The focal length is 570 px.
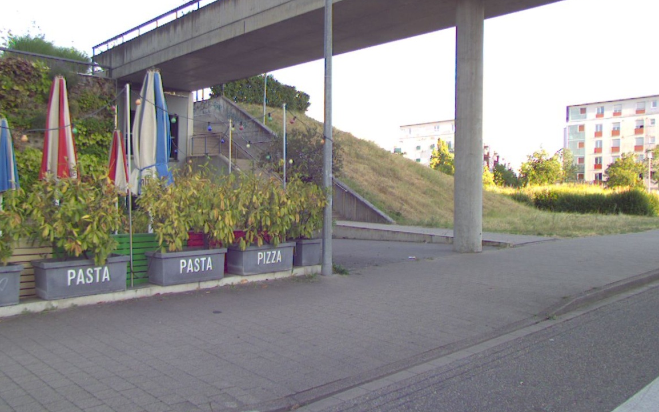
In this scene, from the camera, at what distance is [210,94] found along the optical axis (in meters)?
27.7

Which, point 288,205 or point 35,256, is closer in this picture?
point 35,256

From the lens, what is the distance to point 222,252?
8441mm

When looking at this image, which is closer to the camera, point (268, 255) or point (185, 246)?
point (185, 246)

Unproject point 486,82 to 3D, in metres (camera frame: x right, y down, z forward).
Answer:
(3.42, -2.64, 12.83)

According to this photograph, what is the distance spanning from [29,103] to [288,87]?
14718 millimetres

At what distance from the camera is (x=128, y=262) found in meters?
7.16

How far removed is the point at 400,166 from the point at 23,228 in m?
24.1

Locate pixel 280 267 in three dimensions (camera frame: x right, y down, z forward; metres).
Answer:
(-0.75, 0.89, 8.50)

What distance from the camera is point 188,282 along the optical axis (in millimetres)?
7431

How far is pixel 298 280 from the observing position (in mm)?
8294

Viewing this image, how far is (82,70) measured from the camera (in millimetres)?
22515

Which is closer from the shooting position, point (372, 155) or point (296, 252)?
point (296, 252)

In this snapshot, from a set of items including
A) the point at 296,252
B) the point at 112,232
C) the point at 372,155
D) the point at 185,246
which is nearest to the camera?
the point at 112,232

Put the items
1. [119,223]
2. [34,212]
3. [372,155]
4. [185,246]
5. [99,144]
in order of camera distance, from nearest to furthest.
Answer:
[34,212]
[119,223]
[185,246]
[99,144]
[372,155]

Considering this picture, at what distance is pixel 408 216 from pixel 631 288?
12.5m

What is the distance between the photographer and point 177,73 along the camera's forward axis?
20412 mm

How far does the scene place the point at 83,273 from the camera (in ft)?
20.6

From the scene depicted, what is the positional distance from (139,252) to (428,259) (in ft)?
18.6

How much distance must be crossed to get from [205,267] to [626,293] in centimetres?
604

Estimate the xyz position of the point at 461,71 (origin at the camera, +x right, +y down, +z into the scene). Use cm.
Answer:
(286, -284, 1272)

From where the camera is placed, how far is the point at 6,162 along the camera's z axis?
14.7 meters

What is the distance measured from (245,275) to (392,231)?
868cm
